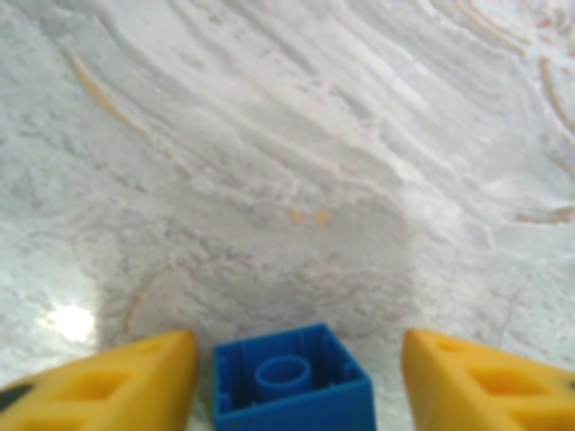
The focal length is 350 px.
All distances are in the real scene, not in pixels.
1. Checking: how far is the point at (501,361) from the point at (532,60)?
9.3 centimetres
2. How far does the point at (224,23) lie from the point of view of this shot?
8.9 centimetres
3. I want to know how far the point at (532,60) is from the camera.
10.9 centimetres
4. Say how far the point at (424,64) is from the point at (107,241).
9.9 centimetres
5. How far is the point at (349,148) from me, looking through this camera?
9.9 centimetres
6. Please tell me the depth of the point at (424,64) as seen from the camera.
10.1 centimetres
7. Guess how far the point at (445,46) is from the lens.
10.3 centimetres
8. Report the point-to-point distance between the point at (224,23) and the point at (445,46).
6.4 centimetres
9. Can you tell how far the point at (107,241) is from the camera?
8.7 centimetres
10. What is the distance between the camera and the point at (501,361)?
7.0 centimetres
